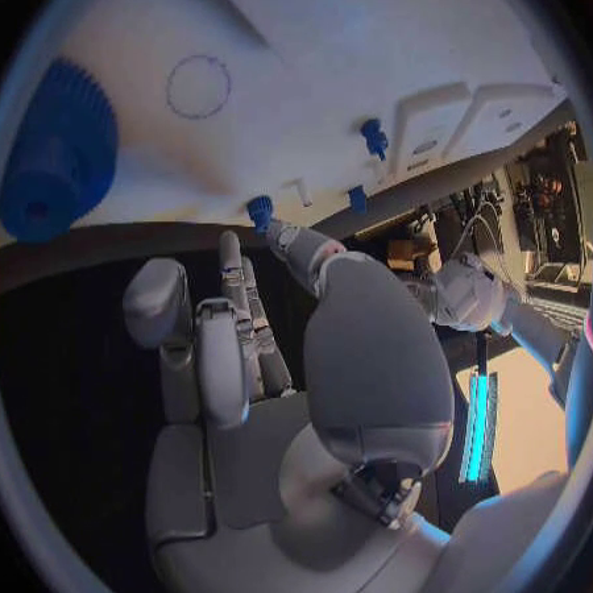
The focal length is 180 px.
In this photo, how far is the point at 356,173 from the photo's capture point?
0.16m

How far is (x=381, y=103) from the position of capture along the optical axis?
0.07 meters

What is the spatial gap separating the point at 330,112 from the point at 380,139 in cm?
4.4

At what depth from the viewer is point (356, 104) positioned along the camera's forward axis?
7.1cm

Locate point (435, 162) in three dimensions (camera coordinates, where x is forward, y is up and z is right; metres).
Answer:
(0.158, 0.133, 0.173)

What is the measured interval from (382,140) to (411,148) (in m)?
0.06

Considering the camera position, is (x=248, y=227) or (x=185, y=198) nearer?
(x=185, y=198)

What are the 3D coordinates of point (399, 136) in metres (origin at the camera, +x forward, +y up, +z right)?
(0.105, 0.101, 0.082)

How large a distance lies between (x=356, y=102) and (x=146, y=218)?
143 millimetres

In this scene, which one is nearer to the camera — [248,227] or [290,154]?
[290,154]

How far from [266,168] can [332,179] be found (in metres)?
0.08

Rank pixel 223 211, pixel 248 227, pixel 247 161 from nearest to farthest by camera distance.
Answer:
pixel 247 161 < pixel 223 211 < pixel 248 227

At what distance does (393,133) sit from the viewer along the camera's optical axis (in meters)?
0.10

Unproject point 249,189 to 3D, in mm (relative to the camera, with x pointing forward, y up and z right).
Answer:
(124, 66, -36)

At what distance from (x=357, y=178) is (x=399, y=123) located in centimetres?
8.4

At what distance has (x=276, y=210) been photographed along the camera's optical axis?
184 mm

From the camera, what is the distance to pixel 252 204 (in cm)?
14.3

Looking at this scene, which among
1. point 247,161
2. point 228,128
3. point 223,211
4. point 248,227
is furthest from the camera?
point 248,227

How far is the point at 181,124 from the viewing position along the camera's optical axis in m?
0.05

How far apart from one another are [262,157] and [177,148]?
0.05 metres

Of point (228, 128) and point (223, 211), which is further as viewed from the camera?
point (223, 211)

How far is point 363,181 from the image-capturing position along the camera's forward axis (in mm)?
184

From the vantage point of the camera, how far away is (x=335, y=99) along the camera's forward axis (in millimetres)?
66
